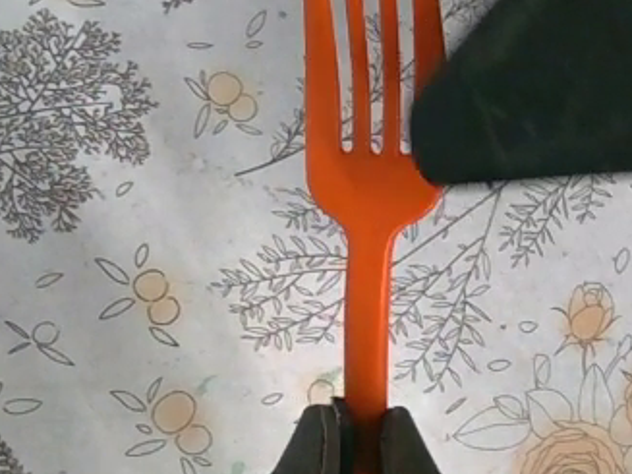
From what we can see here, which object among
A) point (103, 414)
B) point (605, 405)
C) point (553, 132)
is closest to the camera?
point (553, 132)

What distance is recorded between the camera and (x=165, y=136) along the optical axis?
0.246m

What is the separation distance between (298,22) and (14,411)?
13.8 centimetres

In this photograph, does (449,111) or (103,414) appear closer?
(449,111)

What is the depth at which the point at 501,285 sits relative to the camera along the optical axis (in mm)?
259

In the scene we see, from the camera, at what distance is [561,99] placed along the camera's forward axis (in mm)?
99

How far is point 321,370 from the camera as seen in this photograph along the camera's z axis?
0.812ft

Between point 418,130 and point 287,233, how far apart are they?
0.145 meters

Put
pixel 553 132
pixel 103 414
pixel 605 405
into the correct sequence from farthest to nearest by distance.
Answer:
pixel 605 405 > pixel 103 414 > pixel 553 132

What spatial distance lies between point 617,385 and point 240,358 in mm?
123

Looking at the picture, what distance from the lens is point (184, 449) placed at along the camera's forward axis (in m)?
0.239

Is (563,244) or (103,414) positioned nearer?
(103,414)

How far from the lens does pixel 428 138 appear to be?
10.6 cm

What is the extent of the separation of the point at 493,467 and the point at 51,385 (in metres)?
0.134

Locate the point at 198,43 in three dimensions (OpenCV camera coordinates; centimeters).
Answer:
(-3.4, -5.6, 25.0)

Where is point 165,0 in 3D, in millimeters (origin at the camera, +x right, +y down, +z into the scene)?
(-43, -67, 250)

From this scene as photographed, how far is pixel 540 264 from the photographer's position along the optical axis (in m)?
0.262

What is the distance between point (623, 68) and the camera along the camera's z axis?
9.6 centimetres

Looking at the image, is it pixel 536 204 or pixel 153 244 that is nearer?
pixel 153 244

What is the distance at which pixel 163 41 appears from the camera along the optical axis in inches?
9.78

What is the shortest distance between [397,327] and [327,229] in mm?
37

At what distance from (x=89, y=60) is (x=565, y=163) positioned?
0.579ft

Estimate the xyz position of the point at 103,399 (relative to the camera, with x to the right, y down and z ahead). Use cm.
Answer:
(-6.0, 4.6, 23.6)
